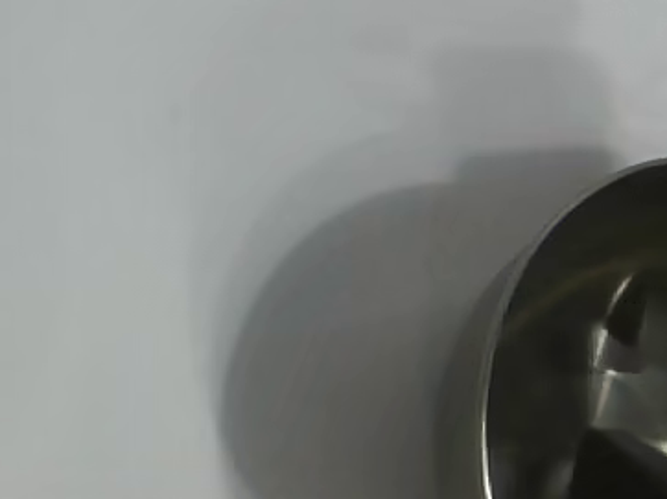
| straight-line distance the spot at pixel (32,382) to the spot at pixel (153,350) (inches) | 1.8 |
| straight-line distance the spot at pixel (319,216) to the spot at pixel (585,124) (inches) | 5.6 |
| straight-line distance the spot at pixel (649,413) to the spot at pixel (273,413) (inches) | 6.0 |
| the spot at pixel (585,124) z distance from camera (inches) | 18.0 |
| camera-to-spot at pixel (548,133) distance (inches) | 17.7 |
